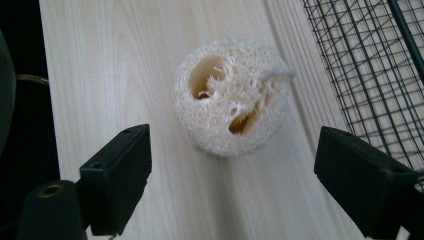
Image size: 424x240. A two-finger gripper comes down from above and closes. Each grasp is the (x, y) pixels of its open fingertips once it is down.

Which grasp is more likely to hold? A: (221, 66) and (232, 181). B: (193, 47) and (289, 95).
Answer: B

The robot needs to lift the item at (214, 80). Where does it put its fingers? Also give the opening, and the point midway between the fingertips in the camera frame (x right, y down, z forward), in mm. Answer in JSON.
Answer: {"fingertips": [[167, 98], [284, 119]], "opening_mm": 90, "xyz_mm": [11, -8, 164]}

